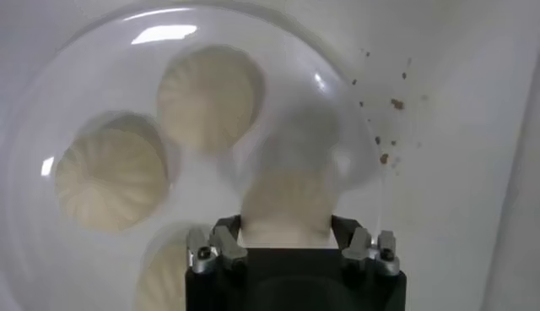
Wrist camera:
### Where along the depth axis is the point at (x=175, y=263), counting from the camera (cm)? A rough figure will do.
approximately 26 cm

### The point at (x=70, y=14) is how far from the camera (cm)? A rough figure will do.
approximately 24 cm

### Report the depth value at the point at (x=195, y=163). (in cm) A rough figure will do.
approximately 26 cm

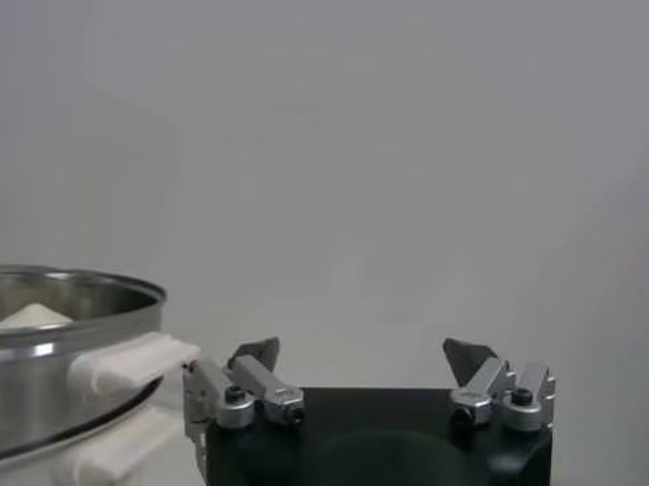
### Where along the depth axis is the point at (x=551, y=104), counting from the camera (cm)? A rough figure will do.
approximately 52 cm

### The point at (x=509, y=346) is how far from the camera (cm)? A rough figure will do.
approximately 54 cm

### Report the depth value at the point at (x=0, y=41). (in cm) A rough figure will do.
approximately 73 cm

